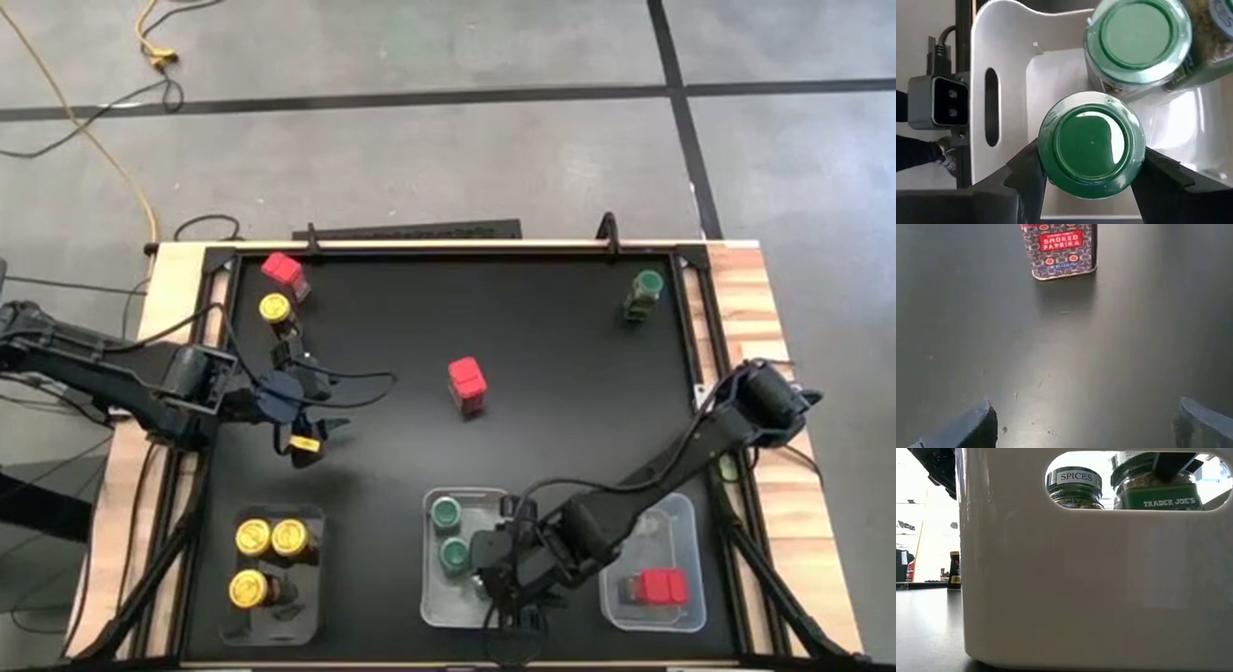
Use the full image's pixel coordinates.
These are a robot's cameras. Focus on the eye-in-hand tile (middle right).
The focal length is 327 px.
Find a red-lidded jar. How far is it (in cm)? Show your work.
Position in the image: (1056, 226)
Opposite edges: (1021, 228), (1096, 228)
Apparent size = 1096 - 1021 = 75 px
True size: about 6.3 cm
Distance from the camera = focal length * true size / apparent size = 327 * 6.3 / 75 = 27.5 cm
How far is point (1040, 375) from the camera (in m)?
0.293
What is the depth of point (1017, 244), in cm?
35.4
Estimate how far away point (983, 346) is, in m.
0.309
